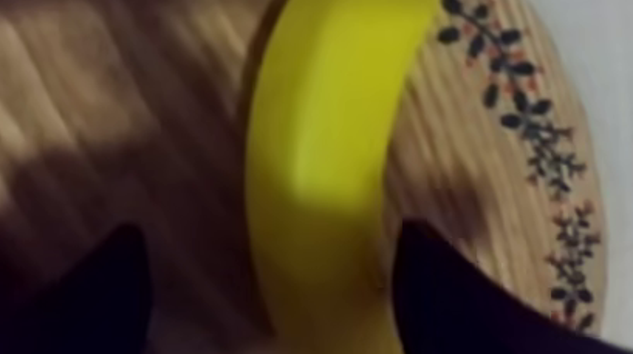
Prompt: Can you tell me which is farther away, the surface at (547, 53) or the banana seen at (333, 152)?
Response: The surface at (547, 53)

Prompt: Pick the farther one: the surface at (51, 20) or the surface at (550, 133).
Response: The surface at (550, 133)

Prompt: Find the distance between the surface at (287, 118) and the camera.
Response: 5.0 inches

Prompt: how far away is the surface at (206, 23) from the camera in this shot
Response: 5.8 inches

